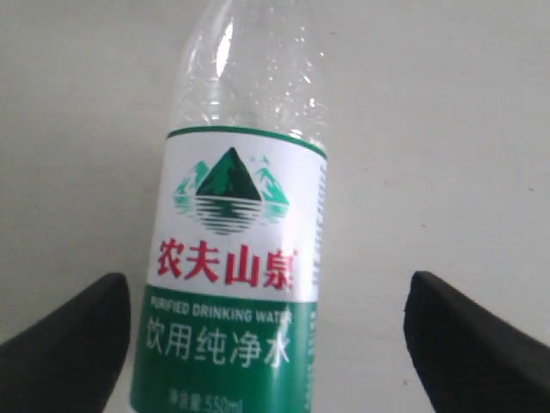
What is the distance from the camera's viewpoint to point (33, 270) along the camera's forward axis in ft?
0.61

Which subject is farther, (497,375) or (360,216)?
(360,216)

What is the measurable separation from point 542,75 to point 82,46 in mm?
230

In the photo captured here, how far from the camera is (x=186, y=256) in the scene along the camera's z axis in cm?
13.1

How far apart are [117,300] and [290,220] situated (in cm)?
5.7

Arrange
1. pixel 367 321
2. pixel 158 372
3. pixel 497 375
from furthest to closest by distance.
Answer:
pixel 367 321 → pixel 158 372 → pixel 497 375

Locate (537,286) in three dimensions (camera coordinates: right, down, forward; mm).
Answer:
(123, 46, 199)

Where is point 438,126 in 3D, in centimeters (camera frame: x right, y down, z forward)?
(8.1, -3.1, 21.0)

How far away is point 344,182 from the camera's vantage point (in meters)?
0.20

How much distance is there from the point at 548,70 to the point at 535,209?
0.242 ft

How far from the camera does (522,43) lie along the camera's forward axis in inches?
8.71

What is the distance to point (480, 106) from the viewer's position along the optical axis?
0.701ft

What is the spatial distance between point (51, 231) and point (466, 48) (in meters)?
0.22

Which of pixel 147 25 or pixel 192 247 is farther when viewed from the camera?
pixel 147 25

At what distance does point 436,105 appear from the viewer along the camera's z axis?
0.696 feet

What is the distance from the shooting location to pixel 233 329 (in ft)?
0.41

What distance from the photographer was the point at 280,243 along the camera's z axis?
13.4 centimetres

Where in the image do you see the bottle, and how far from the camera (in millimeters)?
(233,275), 128 millimeters
